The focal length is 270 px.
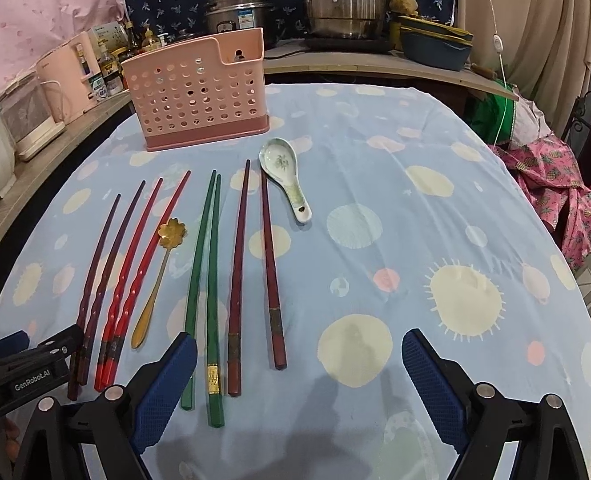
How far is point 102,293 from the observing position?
0.641ft

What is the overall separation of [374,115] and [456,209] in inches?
8.84

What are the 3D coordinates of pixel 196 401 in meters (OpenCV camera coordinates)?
(-0.061, 0.098, 0.140)

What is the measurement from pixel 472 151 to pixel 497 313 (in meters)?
0.26

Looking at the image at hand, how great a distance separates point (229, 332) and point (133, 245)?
139 millimetres

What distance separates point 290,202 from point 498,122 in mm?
861

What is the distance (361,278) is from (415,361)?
10.0 centimetres

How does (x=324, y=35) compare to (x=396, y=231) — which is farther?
(x=324, y=35)

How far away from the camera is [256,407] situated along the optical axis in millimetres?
138

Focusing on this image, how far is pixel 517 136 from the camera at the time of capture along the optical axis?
0.64 meters

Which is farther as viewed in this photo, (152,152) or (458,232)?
(152,152)

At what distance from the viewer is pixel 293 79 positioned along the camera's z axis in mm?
611

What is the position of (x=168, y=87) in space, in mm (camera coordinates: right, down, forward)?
(-164, -200, 290)

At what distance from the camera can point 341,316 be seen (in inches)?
6.89

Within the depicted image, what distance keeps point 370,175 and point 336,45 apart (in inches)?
27.07

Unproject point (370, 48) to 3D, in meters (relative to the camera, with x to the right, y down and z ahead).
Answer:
(0.228, -0.609, 0.691)

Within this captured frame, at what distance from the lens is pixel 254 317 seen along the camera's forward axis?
17.9cm

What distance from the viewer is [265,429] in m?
0.13

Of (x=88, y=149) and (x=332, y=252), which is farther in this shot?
(x=88, y=149)

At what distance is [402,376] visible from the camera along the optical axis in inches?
5.64

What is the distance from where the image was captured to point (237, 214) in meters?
0.25

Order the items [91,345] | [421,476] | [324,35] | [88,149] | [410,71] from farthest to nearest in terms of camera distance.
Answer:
[324,35] > [410,71] > [88,149] > [91,345] > [421,476]

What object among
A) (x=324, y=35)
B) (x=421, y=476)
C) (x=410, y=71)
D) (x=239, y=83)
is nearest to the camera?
(x=421, y=476)
